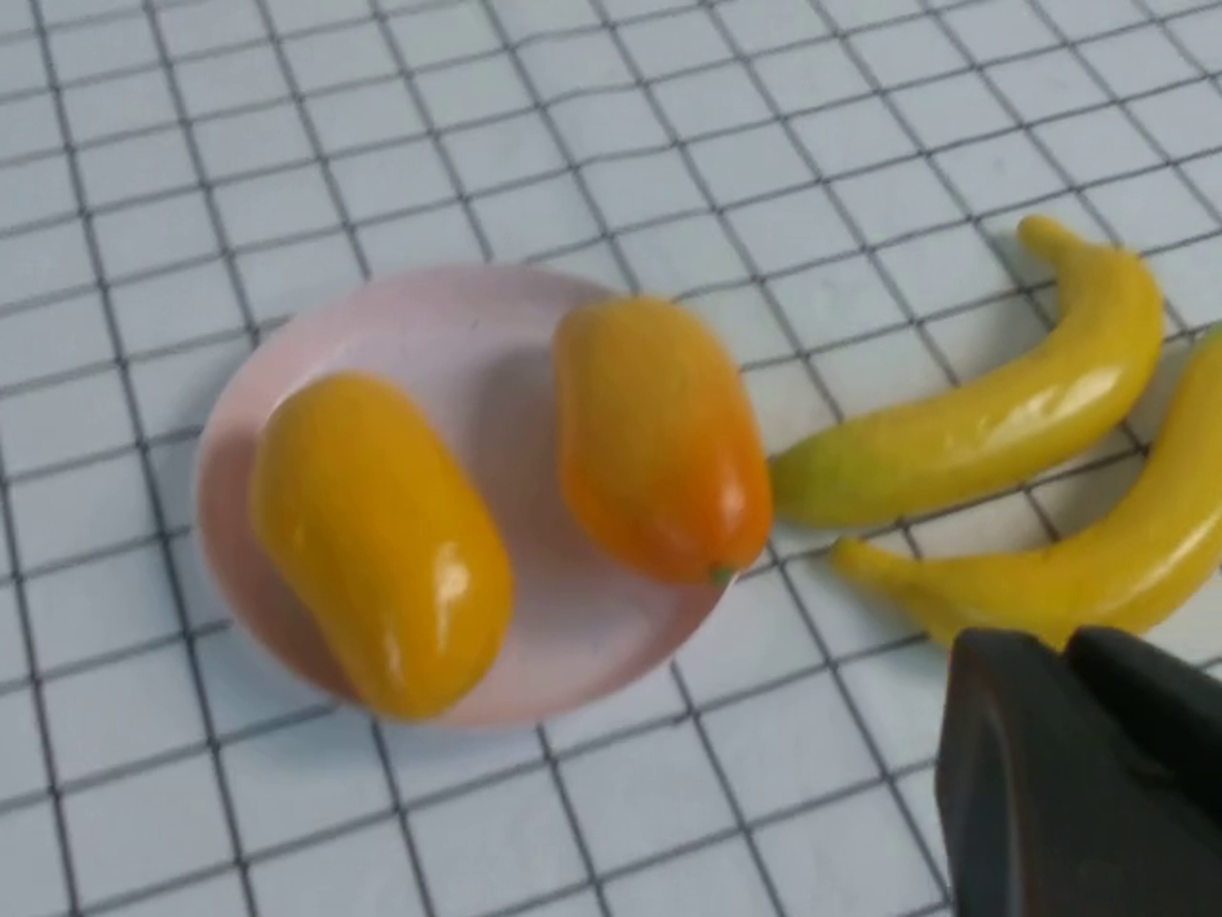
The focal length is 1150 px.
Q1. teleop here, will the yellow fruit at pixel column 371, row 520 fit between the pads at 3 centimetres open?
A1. Nope

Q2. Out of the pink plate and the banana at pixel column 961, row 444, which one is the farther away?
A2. The pink plate

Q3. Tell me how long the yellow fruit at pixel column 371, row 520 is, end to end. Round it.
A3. 11 centimetres

